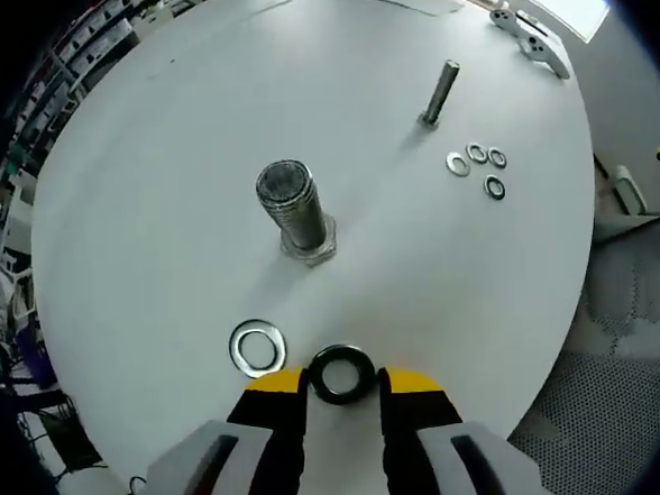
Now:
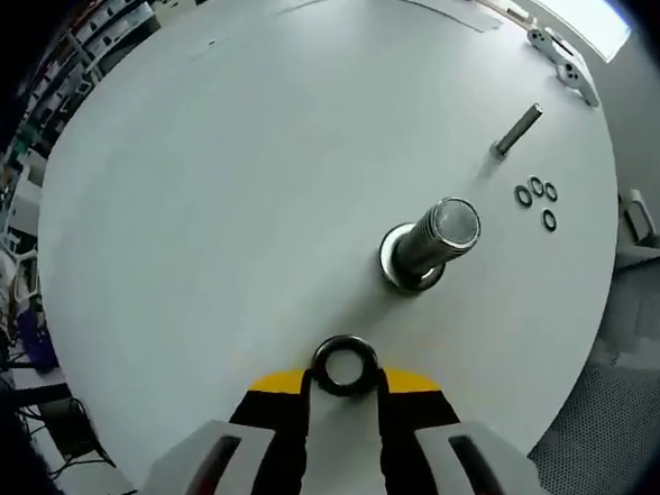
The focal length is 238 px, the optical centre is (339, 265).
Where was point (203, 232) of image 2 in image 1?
[150, 235]
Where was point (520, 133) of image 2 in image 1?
[443, 96]
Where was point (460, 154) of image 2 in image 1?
[381, 130]
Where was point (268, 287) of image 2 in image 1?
[194, 277]
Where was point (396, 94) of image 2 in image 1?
[320, 85]
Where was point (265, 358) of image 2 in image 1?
[194, 342]
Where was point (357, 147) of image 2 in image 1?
[273, 141]
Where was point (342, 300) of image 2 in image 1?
[253, 284]
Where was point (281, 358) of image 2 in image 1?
[206, 341]
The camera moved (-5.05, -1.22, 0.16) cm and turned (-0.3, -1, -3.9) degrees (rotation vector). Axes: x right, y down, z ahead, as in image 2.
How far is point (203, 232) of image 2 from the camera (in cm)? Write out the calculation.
Match in image 1: (150, 235)
Lens distortion: too large to triangulate
Depth by eye ≈ 14.0 cm
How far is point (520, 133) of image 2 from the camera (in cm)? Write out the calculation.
Match in image 1: (443, 96)
Lens distortion: too large to triangulate
Depth by eye ≈ 11.2 cm
